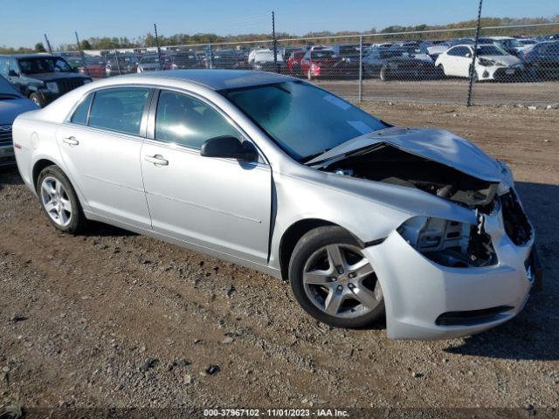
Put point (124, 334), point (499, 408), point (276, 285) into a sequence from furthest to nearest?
point (276, 285) → point (124, 334) → point (499, 408)

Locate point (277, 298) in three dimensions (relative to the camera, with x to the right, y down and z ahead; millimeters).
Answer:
(-17, 684, 3584)

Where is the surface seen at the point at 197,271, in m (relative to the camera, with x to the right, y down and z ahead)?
(-0.70, 0.54, 4.03)

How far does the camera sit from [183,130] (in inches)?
146

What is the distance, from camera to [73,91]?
4.73 meters

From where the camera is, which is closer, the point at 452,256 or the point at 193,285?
the point at 452,256

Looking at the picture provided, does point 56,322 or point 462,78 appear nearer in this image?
point 56,322

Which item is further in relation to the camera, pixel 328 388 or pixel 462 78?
pixel 462 78

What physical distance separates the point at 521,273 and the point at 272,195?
5.26 feet

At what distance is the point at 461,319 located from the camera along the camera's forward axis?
8.86ft

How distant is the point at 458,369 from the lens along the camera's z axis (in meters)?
2.77

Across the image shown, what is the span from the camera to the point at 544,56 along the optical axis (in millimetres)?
14312

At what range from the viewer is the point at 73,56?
26641mm

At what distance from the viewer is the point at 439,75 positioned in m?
17.7

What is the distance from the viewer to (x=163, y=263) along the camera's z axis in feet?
13.9

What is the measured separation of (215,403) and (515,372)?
1730 millimetres

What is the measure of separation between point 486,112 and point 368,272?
377 inches

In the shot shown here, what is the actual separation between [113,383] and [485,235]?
92.1 inches

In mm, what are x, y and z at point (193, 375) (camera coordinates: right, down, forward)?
(-511, 988, 2785)

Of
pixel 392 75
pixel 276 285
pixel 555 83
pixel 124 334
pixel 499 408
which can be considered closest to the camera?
pixel 499 408

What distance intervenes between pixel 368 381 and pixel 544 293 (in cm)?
167

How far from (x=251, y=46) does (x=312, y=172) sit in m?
16.5

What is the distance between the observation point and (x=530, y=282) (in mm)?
2879
